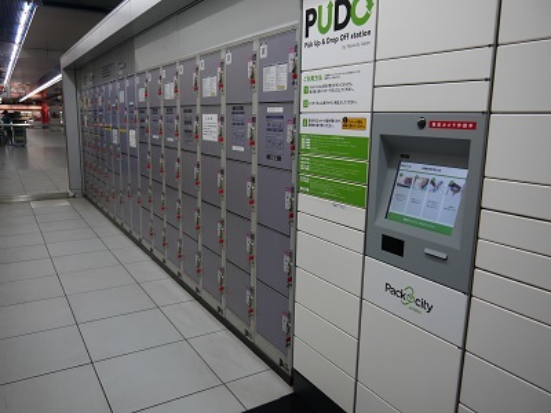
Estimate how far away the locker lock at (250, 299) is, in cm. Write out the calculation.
Edge pixels: (250, 287), (250, 307)
True size ≈ 12.7 cm
Size in the image = 307 - 287 = 20 px
Focal length ≈ 450 px
Depth = focal length · true size / size in the image = 450 · 12.7 / 20 = 285.8 cm
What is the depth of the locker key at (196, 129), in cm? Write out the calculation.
Edge pixels: (196, 115), (196, 140)
True size ≈ 18.9 cm
Size in the image = 140 - 115 = 25 px
Depth = focal length · true size / size in the image = 450 · 18.9 / 25 = 340.2 cm
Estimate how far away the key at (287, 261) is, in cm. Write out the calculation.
Edge pixels: (287, 252), (287, 274)
True size ≈ 11.7 cm
Size in the image = 274 - 252 = 22 px
Depth = focal length · true size / size in the image = 450 · 11.7 / 22 = 239.3 cm
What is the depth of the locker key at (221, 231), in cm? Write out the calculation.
Edge pixels: (221, 219), (221, 243)
True size ≈ 16.4 cm
Size in the image = 243 - 219 = 24 px
Depth = focal length · true size / size in the image = 450 · 16.4 / 24 = 307.5 cm
